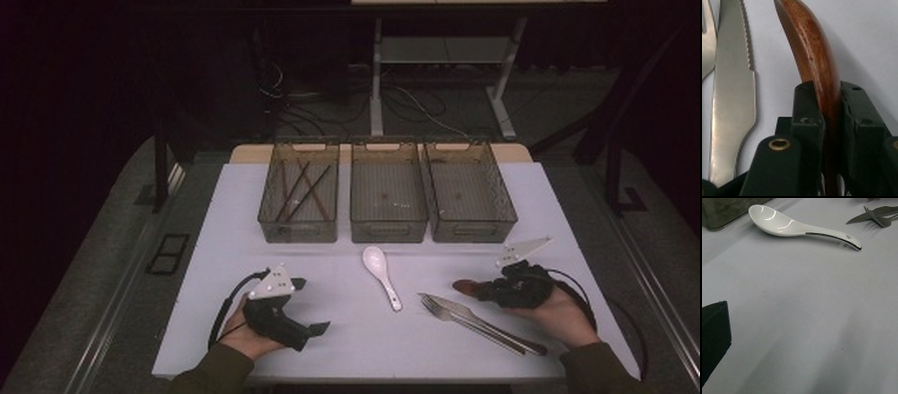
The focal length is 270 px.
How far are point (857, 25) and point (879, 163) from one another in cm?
8.1

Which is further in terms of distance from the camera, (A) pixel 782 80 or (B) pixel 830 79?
(A) pixel 782 80

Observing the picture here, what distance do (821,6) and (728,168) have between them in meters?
0.091

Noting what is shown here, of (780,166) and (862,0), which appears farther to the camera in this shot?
(862,0)

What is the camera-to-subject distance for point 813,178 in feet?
0.240

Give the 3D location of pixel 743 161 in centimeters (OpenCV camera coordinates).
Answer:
(-2.4, 2.7, 11.7)

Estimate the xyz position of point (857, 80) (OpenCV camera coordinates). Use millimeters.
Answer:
(26, -8, 122)

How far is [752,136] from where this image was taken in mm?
119

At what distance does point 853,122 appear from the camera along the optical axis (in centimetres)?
7.3

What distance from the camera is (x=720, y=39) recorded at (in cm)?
13.5

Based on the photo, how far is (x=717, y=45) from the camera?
0.134 meters

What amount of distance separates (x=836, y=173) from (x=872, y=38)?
0.072 metres

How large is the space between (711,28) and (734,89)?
0.038m

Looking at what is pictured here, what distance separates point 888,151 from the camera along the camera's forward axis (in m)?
0.065

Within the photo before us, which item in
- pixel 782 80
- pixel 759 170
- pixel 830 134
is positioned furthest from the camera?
pixel 782 80

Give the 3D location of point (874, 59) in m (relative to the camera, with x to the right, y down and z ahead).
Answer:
(0.035, -0.018, 0.124)

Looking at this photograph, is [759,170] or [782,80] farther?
[782,80]

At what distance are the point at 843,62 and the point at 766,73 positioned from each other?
38 millimetres

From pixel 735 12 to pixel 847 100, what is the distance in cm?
8.7

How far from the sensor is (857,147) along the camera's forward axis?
0.233 feet

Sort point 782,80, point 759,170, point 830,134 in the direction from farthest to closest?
point 782,80
point 830,134
point 759,170

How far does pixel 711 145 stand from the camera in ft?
0.393

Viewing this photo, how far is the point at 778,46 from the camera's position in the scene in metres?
0.131
